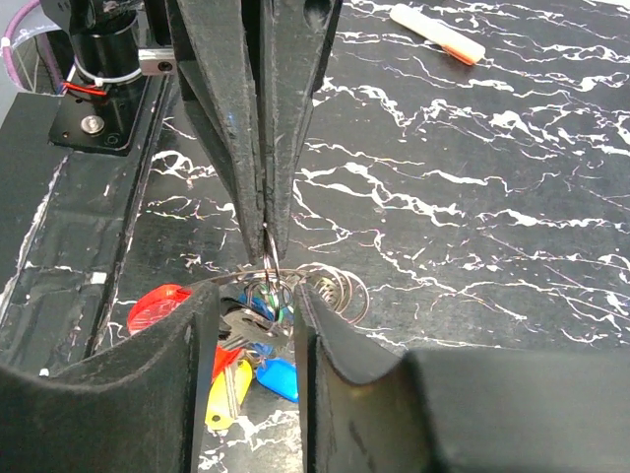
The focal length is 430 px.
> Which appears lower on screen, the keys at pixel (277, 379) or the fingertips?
In the 2D image, the keys at pixel (277, 379) appears lower than the fingertips.
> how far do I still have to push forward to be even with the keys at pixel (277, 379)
31 millimetres from the fingertips.
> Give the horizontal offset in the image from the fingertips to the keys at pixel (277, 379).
Approximately 9 millimetres right.
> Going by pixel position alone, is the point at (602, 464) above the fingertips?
No.
